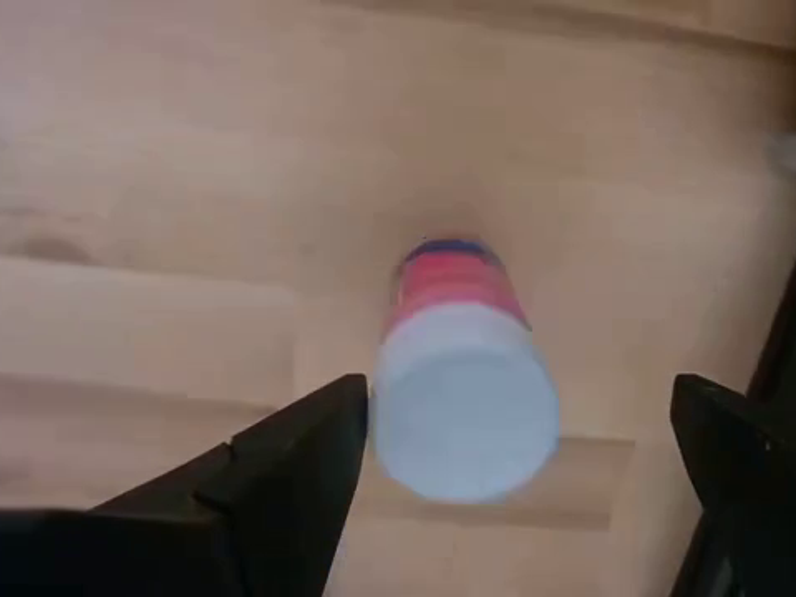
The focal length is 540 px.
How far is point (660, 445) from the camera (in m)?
0.206
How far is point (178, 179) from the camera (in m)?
0.161
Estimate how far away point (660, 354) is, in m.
0.191
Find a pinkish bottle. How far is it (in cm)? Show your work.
Position in the image: (460, 390)
Endpoints: (375, 370), (548, 370)
Size in the image = 548 - 375 = 173 px
Real size: about 3.4 cm
Depth = focal length * real size / size in the image = 540 * 3.4 / 173 = 10.6 cm
